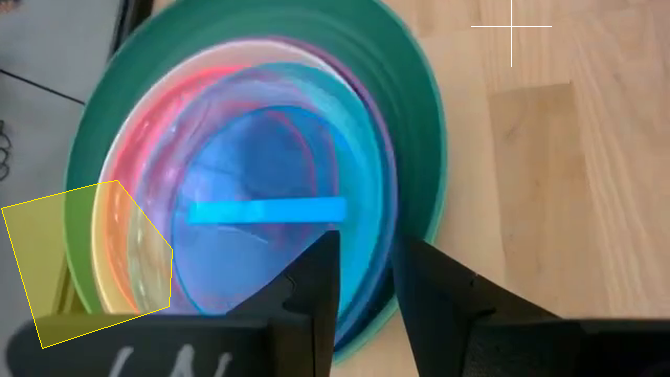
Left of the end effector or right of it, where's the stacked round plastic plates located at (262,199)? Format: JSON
{"estimate": "left"}

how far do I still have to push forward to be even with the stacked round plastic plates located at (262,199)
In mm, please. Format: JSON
{"estimate_mm": 84}

